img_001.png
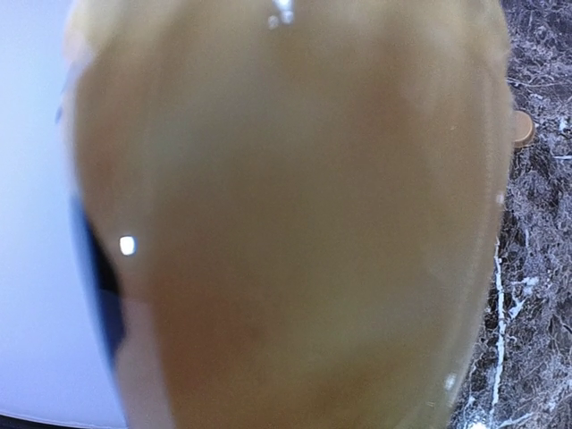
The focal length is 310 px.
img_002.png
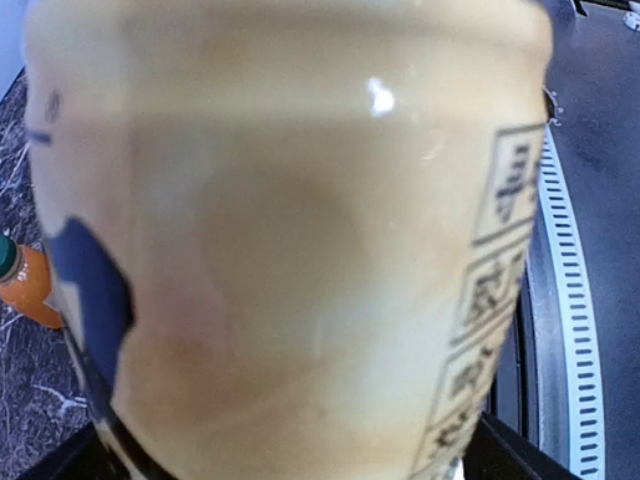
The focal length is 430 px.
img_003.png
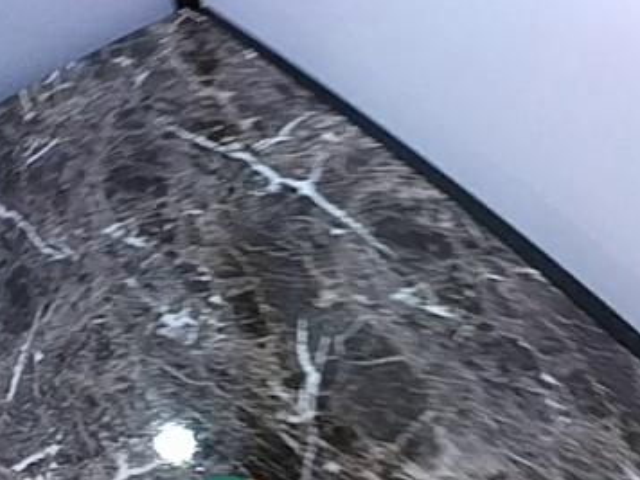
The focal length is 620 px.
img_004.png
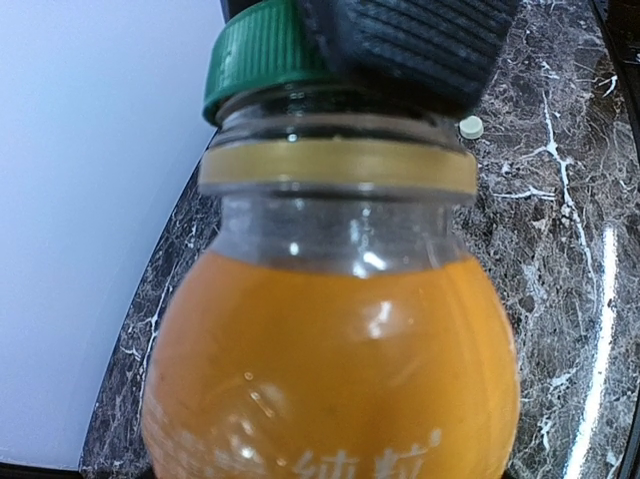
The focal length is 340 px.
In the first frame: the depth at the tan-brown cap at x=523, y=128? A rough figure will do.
approx. 237mm

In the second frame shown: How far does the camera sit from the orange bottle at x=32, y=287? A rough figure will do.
approx. 312mm

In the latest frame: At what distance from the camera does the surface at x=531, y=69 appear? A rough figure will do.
approx. 373mm

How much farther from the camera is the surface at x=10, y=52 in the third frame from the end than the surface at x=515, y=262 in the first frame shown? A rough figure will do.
359mm

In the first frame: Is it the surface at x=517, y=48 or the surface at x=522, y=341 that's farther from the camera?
the surface at x=517, y=48

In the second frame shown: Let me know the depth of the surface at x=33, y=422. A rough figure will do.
approx. 325mm

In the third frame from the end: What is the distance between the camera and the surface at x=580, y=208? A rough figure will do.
approx. 402mm

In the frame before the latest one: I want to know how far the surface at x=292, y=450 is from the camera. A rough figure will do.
approx. 381mm

